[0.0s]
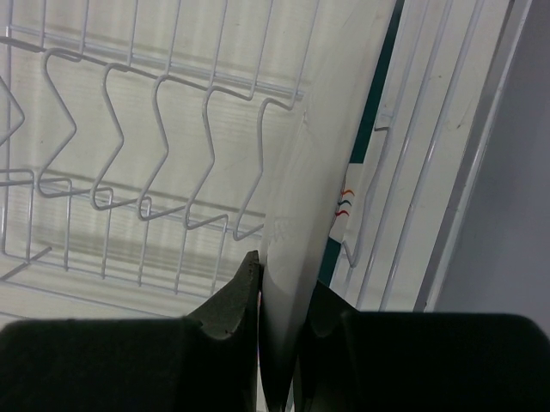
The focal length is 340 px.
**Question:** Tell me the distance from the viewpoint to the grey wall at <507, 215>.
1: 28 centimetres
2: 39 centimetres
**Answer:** 1

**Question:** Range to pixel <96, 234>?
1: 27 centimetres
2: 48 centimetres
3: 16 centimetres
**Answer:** 1

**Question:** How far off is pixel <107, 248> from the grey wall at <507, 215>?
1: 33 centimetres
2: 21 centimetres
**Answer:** 1

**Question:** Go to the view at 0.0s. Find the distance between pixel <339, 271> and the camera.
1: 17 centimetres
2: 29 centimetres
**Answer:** 2

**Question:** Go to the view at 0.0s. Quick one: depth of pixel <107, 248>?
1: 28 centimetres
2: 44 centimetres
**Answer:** 1

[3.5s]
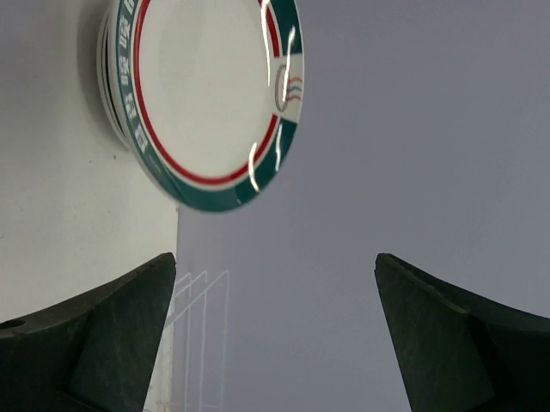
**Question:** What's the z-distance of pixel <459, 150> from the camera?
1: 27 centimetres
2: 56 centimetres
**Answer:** 2

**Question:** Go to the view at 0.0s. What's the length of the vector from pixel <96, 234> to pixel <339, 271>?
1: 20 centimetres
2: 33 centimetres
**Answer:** 1

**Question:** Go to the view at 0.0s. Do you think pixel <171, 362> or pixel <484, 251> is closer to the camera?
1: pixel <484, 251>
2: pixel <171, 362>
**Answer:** 2

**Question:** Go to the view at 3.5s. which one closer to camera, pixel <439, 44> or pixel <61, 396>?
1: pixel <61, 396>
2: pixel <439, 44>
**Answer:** 1

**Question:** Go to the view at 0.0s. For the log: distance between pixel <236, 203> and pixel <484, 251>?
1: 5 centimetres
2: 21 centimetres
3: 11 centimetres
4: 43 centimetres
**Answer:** 2

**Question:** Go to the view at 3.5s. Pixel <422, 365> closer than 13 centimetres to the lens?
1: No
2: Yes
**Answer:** 2

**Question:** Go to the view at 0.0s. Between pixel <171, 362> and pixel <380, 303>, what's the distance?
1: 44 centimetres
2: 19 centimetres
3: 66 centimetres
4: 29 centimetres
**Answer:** 4

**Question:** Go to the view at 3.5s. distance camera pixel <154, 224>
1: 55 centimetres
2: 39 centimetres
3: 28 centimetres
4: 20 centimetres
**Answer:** 1

